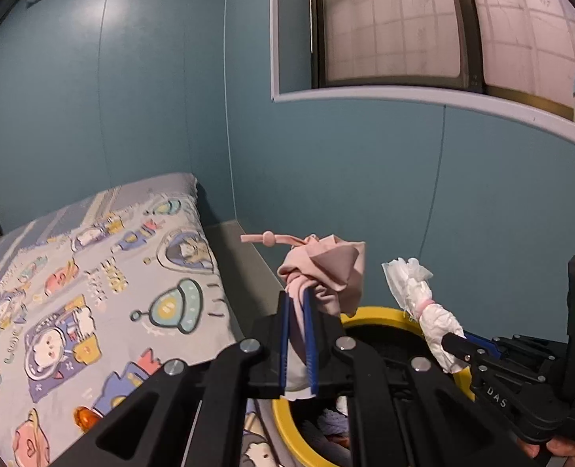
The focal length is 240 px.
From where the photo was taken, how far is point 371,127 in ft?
1.434

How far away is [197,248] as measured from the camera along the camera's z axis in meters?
0.675

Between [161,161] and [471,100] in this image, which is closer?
[471,100]

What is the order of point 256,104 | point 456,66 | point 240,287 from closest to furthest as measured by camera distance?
point 456,66, point 256,104, point 240,287

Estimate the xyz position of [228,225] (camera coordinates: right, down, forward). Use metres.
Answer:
(-0.441, -0.062, 1.780)

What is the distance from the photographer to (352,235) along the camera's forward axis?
592 mm

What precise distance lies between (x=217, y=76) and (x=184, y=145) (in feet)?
1.691

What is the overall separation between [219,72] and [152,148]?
0.668m

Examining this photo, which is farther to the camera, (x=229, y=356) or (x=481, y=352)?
(x=481, y=352)

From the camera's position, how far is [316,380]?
0.219 ft

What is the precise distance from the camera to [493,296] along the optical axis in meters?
0.267

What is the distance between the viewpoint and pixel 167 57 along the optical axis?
1.107 meters

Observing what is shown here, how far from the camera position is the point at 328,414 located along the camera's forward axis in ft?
1.095

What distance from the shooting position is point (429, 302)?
19.8cm

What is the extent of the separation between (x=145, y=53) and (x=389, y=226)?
167.7 cm

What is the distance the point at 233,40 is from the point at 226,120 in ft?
1.841

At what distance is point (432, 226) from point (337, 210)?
0.289 m

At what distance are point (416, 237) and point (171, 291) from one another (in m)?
0.524

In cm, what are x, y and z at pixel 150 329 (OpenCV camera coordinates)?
(-26.9, 18.6, 39.2)

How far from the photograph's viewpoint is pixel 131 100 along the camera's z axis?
1132 mm

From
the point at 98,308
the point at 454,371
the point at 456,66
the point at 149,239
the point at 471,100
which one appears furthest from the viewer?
the point at 149,239

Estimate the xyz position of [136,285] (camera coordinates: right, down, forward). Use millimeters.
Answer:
(-370, 124, 503)
